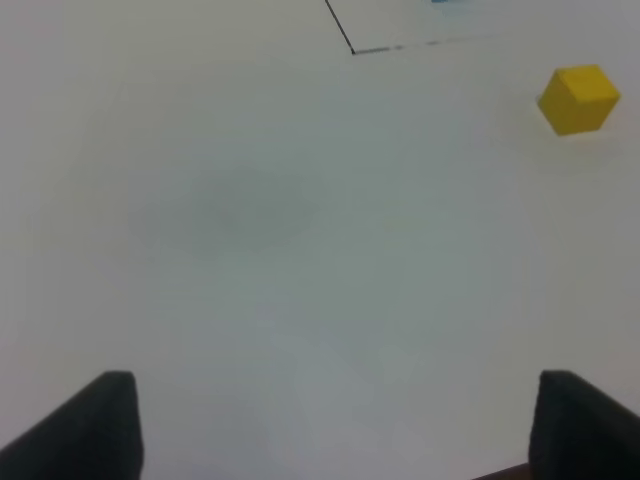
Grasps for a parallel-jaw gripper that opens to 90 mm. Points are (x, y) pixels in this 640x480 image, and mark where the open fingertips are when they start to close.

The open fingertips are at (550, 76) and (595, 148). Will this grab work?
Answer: Yes

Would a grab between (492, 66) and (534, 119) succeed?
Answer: No

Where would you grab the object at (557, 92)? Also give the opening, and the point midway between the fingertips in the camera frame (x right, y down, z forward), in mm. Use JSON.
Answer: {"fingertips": [[535, 122], [617, 112]], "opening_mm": 73, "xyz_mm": [201, -101, 489]}

